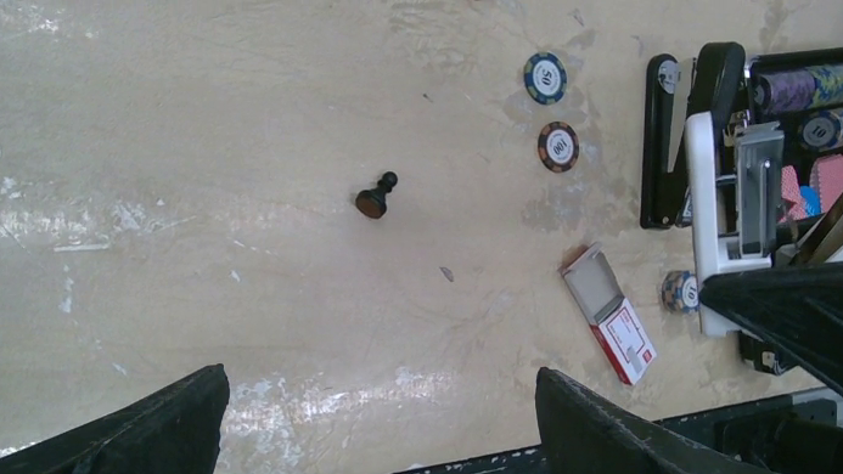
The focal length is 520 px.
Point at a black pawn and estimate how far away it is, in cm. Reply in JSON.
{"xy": [370, 201], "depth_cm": 33.5}
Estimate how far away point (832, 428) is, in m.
0.501
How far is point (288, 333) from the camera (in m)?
0.333
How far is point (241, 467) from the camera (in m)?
0.325
